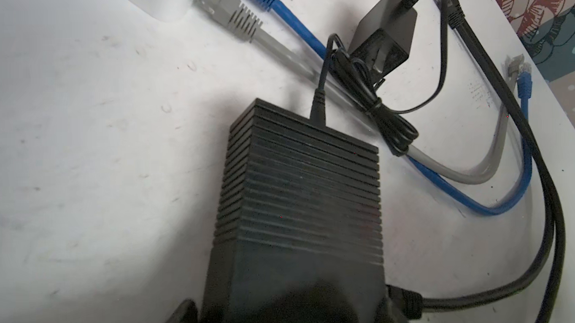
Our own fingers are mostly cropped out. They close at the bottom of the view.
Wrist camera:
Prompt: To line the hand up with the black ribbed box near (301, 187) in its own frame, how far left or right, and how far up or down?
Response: right: 0.008 meters, up: 0.028 meters

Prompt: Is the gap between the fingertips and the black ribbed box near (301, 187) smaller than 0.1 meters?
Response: yes

